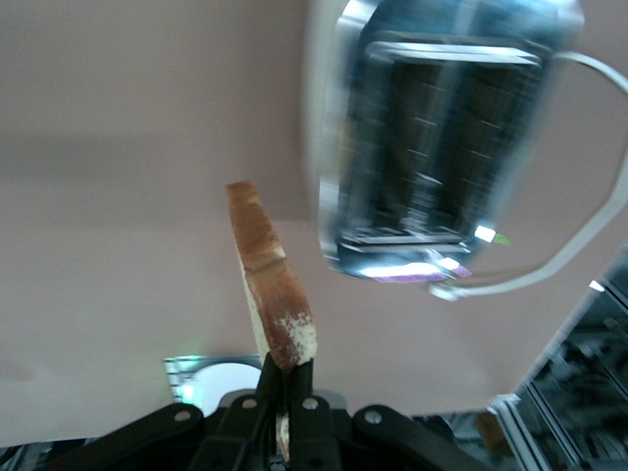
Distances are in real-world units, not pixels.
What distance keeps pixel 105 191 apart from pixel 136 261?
11.4 centimetres

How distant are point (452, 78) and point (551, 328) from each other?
688mm

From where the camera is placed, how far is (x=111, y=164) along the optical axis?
44.0cm

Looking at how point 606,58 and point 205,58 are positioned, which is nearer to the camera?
point 205,58

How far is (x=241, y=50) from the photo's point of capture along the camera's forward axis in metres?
0.384

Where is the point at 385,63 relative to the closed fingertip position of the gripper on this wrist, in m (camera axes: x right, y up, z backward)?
(0.053, 0.168, -0.071)

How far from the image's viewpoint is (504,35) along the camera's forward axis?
231 millimetres

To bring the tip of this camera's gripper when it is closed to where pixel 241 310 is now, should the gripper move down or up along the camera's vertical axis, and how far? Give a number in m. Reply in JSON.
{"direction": "down", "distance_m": 0.059}

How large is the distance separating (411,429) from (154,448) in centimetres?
6.8

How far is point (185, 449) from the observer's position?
105 mm

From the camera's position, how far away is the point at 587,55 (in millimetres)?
425

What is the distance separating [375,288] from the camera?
0.619 meters

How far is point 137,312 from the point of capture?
1.943ft

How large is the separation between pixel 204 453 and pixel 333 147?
0.723 ft

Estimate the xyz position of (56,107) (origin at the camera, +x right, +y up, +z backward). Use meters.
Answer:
(-0.274, 0.137, -0.396)

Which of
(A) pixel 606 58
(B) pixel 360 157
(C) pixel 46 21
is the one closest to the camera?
(B) pixel 360 157

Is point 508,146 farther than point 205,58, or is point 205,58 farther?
point 205,58

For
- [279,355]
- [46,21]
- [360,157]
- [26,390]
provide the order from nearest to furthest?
1. [279,355]
2. [360,157]
3. [46,21]
4. [26,390]

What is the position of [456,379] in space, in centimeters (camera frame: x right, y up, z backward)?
(30.6, -31.0, -82.4)

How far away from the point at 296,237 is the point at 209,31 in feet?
0.898

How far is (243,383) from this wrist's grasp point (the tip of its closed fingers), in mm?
557

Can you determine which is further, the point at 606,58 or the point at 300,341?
the point at 606,58

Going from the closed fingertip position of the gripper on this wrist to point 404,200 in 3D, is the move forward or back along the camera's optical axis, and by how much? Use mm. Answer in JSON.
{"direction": "forward", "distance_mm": 153}

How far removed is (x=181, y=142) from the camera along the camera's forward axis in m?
0.434

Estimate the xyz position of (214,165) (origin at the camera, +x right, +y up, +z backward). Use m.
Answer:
(-0.123, 0.086, -0.456)

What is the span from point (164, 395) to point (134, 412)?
87 mm

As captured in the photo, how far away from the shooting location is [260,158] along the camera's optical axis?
0.457 meters
